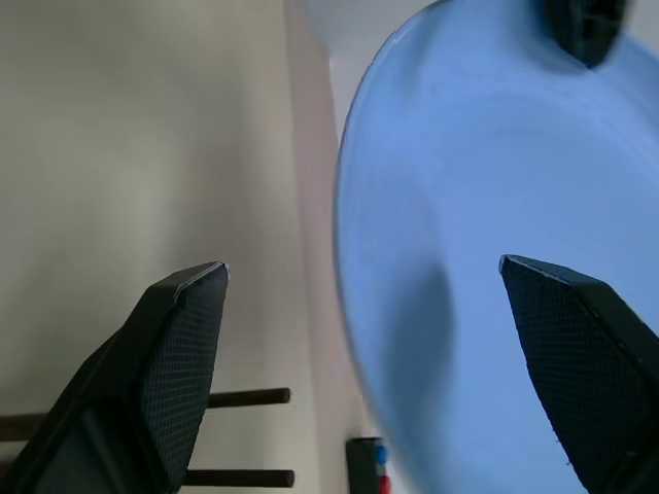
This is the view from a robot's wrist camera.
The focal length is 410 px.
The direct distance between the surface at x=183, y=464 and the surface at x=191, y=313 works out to 0.027m.
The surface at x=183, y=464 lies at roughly 0.073m from the camera.
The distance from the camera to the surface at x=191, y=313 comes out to 0.076m.
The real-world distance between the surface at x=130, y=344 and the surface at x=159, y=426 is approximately 0.014m.
